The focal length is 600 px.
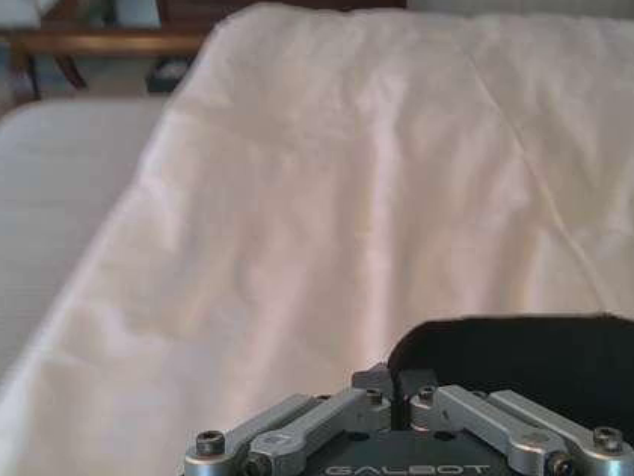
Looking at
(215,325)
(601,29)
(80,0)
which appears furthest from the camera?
(80,0)

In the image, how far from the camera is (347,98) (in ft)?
3.032

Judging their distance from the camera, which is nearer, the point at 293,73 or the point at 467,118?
the point at 467,118

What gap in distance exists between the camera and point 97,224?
941mm

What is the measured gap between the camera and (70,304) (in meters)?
0.486

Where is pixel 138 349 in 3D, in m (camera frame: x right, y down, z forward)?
(-0.132, 0.083, 0.451)

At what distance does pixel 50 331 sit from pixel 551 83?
2.691 feet

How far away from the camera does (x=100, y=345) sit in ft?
1.478

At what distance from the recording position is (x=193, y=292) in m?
0.512

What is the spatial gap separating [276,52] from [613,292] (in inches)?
31.17

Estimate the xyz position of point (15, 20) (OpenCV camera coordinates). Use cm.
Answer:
(-123.4, -89.5, 253.1)

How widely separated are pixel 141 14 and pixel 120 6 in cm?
11.5

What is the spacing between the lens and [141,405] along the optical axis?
0.410 metres

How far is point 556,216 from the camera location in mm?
613

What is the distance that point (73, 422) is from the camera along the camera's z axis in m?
0.392

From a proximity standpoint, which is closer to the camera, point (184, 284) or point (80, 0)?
point (184, 284)

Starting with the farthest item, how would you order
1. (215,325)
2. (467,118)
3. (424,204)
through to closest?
(467,118)
(424,204)
(215,325)

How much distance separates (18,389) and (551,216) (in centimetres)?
50.6

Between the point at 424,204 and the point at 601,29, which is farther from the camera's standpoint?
the point at 601,29

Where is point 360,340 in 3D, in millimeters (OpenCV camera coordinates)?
(35, 82, 473)

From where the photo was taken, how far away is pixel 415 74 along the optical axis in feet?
3.128

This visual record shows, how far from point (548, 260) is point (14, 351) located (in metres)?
0.611

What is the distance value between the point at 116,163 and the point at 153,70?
1.775 meters
